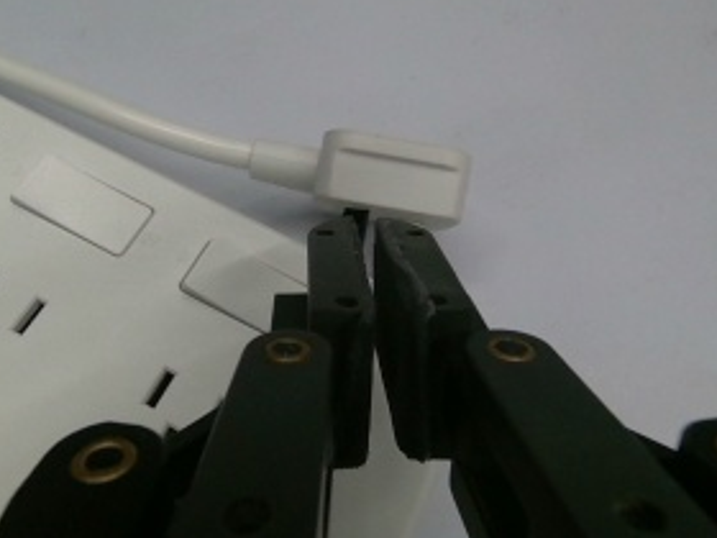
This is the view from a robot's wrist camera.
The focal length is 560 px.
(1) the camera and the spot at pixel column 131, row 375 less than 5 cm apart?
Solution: nope
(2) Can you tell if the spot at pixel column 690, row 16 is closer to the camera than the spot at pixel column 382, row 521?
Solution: nope
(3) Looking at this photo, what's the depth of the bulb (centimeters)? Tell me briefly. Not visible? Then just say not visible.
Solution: not visible
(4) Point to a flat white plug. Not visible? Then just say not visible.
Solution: column 398, row 178
